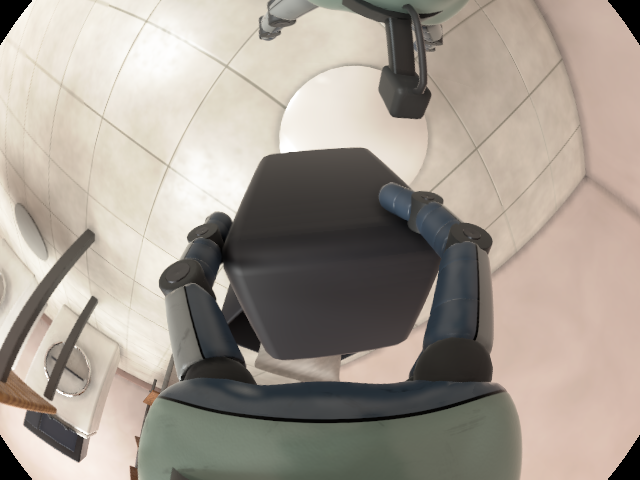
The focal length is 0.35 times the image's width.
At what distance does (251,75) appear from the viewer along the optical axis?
386 millimetres

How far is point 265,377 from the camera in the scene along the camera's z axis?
4.315 feet

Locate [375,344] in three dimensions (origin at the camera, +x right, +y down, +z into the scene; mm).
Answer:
(45, 84, 165)

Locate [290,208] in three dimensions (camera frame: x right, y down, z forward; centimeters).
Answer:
(-1.7, -1.8, 12.6)

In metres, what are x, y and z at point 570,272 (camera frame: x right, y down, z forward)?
(0.985, 0.128, 0.482)

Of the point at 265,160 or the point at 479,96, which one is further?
the point at 479,96

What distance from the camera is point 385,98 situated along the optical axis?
90mm

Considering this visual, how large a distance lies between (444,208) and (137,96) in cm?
68.9

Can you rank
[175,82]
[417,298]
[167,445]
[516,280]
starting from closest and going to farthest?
[167,445], [417,298], [175,82], [516,280]

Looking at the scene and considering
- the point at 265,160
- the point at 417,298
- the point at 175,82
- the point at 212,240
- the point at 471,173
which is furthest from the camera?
the point at 471,173

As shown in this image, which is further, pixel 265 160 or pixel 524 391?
pixel 524 391

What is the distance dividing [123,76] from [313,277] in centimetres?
71.0

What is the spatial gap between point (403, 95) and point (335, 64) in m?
0.440

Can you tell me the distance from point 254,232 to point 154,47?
0.619 metres

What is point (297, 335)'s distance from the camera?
0.143m

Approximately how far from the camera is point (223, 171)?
20.30 inches

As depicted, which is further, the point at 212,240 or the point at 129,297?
the point at 129,297

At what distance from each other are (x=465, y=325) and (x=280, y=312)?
0.104m

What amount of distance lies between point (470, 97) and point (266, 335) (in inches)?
26.13

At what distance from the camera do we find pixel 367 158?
0.647ft

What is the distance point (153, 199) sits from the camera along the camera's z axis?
0.539 meters

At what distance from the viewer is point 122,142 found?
0.422 m

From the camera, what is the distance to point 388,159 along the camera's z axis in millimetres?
493
